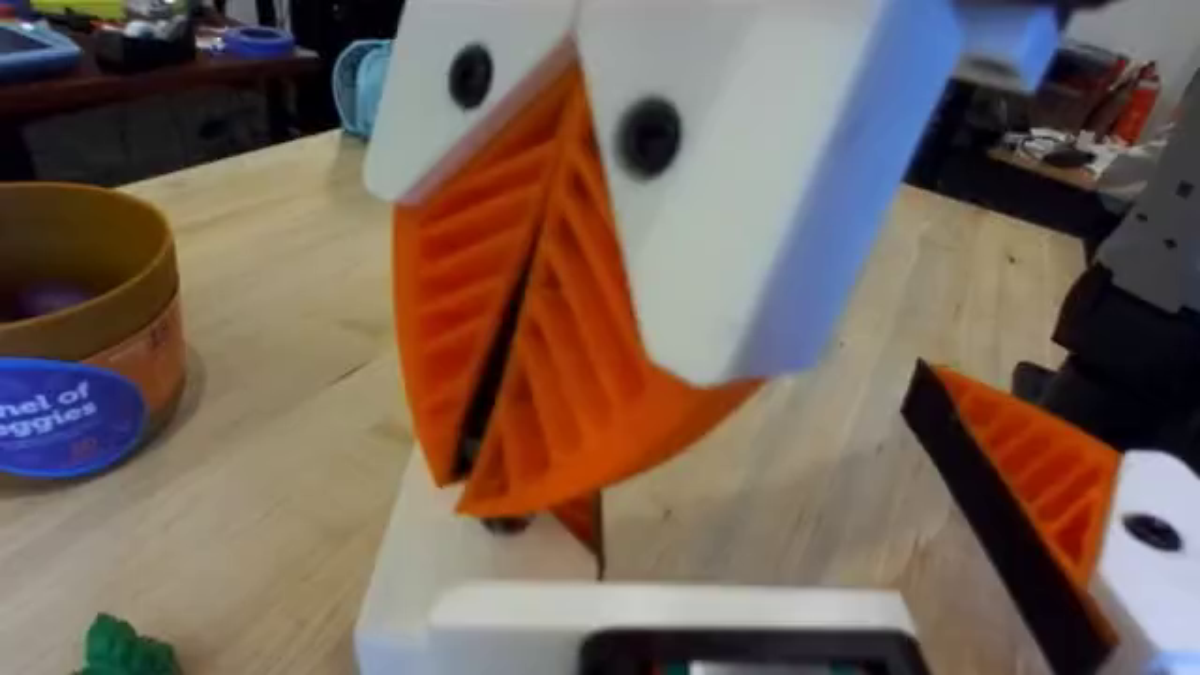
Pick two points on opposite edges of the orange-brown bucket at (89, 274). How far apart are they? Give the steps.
Physical size ≈ 15.1 cm
Opposite edges: (92, 188), (92, 471)
Size in the image = 471 - 188 = 283 px
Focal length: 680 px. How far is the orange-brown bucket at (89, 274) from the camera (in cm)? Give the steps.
Depth = focal length · physical size / size in the image = 680 · 15.1 / 283 = 36.3 cm
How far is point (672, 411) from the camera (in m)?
0.11
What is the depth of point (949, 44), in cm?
9.6
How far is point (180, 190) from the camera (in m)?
0.59
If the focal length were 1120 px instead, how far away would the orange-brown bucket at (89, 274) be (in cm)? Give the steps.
Depth = focal length · physical size / size in the image = 1120 · 15.1 / 283 = 59.8 cm
